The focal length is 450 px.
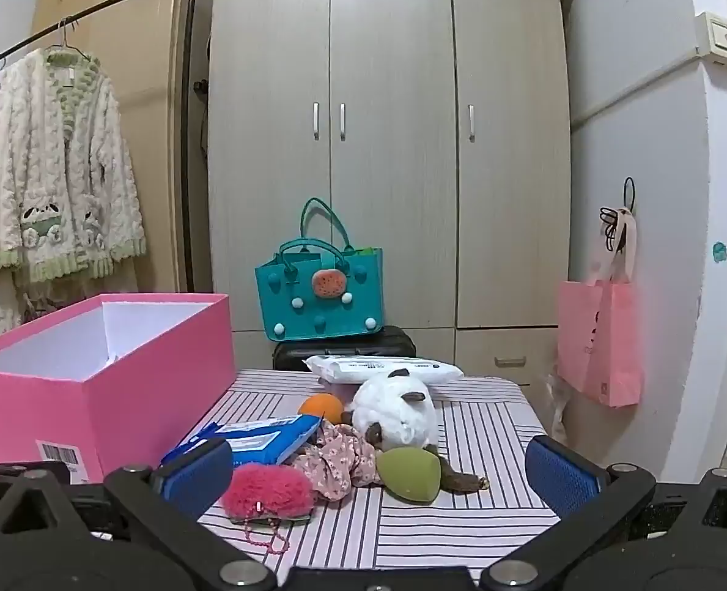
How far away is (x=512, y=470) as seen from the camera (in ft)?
1.163

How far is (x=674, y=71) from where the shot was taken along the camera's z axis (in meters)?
0.646

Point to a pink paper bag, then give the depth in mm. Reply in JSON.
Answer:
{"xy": [598, 342], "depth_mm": 905}

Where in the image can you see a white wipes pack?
[384, 367]

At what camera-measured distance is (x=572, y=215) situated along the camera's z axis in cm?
128.3

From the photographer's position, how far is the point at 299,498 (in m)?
0.286

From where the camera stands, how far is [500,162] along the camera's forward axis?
121.7 centimetres

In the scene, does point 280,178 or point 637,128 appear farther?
point 280,178

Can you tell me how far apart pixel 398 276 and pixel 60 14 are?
1702 millimetres

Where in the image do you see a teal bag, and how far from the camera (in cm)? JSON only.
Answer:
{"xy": [319, 293], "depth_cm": 108.2}

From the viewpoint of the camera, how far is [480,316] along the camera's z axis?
1.303 metres

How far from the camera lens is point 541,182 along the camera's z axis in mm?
1225

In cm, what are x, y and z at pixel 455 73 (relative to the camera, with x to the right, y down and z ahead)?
(25.6, -63.7, 117.0)

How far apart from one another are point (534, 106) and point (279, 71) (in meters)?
0.733

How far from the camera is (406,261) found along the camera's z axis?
4.182 feet

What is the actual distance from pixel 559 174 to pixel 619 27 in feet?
1.604

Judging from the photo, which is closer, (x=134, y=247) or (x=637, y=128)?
(x=637, y=128)

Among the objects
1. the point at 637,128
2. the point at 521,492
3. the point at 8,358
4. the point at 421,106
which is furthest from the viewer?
the point at 421,106

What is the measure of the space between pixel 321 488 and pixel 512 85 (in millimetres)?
1237

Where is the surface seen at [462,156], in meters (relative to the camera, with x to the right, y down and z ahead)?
(0.273, -0.393, 1.216)
